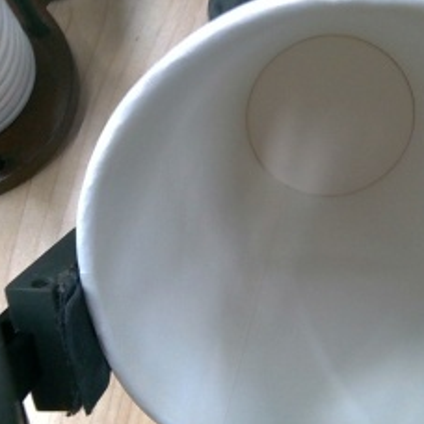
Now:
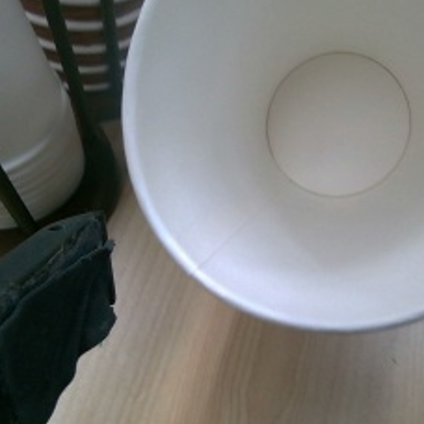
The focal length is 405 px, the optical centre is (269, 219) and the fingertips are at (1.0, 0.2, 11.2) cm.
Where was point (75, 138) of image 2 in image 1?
[10, 29]
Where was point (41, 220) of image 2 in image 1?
out of view
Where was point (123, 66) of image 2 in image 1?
out of view
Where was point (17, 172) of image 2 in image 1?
out of view
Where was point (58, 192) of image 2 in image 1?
[4, 102]
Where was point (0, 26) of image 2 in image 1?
out of view
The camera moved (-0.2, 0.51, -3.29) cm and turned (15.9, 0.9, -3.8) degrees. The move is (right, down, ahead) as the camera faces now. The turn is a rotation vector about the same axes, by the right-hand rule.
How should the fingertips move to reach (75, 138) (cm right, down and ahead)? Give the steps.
Same point in image 1: (10, 29)
Lens distortion: small
Without the rotation = (10, 29) rotated by (-15.9, -0.9, 3.8) degrees = (33, 137)
Disparity in x = 33 - 75 = -42 px
Pixels from centre = 33 - 269 = -236 px
Depth = (focal length * move right - pixels from centre * move ahead) / disparity = (405 * (-0.2) - (-236) * (-3.29)) / (-42) = (-81 - 776.44) / (-42) = -857.44 / (-42) = 20.4 cm
Right of the camera = (x - centre x) * depth / focal length = (75 - 269) * 20.4 / 405 = -9.8 cm
Down from the camera = (y - centre y) * depth / focal length = (138 - 219) * 20.4 / 405 = -4.1 cm
Offset = (right, down, depth) - fingertips = (-9.8, -4.1, 20.4) - (1.0, 0.2, 11.2) = (-10.8, -4.3, 9.2) cm
If I closed now, would that point be between the fingertips? no
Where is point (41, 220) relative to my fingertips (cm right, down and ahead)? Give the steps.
Same point in image 1: out of view, so can't triangulate
Depth by eye ~ 19.9 cm
Right of the camera = (x - centre x) * depth / focal length = (41 - 269) * 19.9 / 405 = -11.2 cm
Down from the camera = (y - centre y) * depth / focal length = (220 - 219) * 19.9 / 405 = 0.0 cm
Offset = (right, down, depth) - fingertips = (-11.2, 0.0, 19.9) - (1.0, 0.2, 11.2) = (-12.2, -0.2, 8.7) cm
If I closed now, would that point be between the fingertips? no
